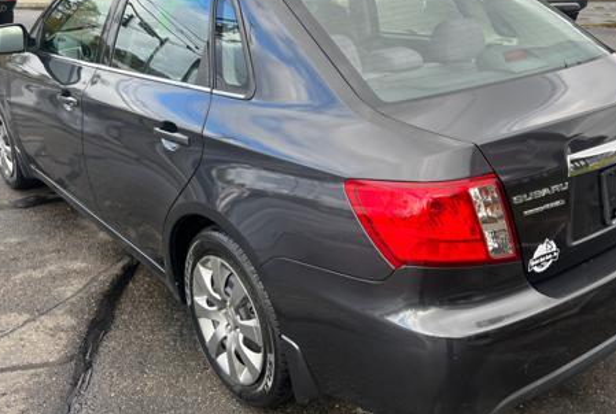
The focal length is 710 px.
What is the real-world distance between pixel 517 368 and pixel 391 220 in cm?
56

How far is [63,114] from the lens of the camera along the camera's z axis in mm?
3531

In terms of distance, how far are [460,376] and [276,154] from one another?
857 mm

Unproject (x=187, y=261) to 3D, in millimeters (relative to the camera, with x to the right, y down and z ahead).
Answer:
(-467, 210, 2789)

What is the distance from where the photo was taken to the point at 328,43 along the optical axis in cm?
234

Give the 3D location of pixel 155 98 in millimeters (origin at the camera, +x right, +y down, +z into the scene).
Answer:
(-594, -427, 2794)

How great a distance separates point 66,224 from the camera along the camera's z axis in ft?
14.6

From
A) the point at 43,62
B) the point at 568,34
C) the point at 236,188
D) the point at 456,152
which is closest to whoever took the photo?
the point at 456,152

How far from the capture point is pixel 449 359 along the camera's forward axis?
1893 mm

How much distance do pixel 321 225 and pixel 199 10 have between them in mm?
1157

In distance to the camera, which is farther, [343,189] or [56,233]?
[56,233]

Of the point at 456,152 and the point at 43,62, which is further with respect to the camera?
the point at 43,62

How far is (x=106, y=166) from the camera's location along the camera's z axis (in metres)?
3.21

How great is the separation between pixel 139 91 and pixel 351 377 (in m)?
1.50

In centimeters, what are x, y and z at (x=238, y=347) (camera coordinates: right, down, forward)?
(-26, 52, 266)

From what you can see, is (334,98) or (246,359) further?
(246,359)

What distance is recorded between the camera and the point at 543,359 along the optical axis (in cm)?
204

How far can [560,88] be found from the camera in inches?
89.7

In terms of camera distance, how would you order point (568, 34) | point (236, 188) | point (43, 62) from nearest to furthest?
point (236, 188)
point (568, 34)
point (43, 62)

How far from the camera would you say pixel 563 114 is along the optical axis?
6.88 ft

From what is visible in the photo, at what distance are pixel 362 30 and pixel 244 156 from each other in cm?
64

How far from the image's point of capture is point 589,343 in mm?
2155

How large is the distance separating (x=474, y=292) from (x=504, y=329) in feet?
0.42
